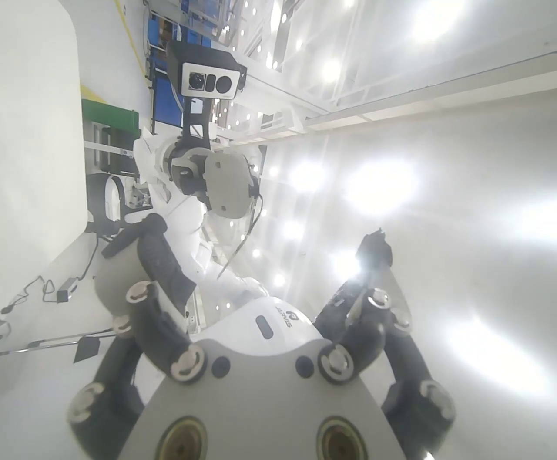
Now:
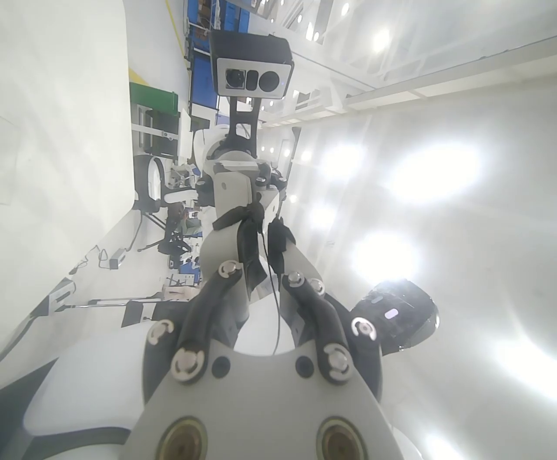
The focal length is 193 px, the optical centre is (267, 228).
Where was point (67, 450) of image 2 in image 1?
out of view
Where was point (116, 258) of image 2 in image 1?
[66, 290]
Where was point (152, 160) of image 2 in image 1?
[110, 179]
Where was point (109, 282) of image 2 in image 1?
[56, 318]
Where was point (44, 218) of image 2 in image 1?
out of view
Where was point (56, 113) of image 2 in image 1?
out of view
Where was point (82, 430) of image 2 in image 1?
out of view
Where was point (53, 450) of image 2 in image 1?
out of view
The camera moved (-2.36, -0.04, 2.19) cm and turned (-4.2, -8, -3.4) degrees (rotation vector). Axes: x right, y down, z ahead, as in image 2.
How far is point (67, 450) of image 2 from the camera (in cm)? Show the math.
In image 1: out of view, so can't triangulate
Depth ≈ 28.5 cm
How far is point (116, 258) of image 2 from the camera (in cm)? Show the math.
In image 1: (66, 290)
Lens distortion: small
With the camera's turn undone = (66, 290) rotated by (4.2, 8, 3.4) degrees = (116, 259)
Disparity in y = 259 - 258 = 1 px, too small to triangulate
Depth ≈ 211.2 cm
